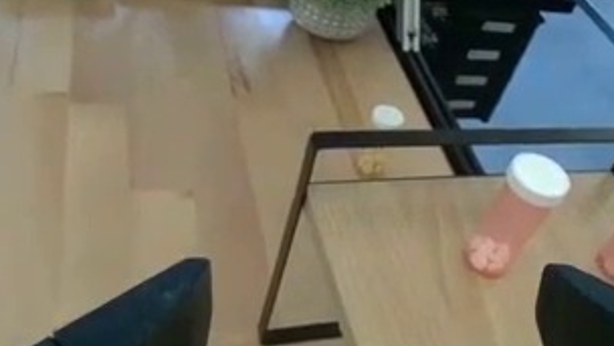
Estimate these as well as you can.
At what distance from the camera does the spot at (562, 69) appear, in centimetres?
I'd say 234.0 centimetres.
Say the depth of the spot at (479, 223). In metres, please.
Close to 0.333 metres.
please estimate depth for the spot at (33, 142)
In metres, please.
0.519 metres or so.
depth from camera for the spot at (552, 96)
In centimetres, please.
218.9 centimetres from the camera.
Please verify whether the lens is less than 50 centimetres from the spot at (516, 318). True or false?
true
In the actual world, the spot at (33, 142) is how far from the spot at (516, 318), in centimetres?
Around 39.0 centimetres, point to point.
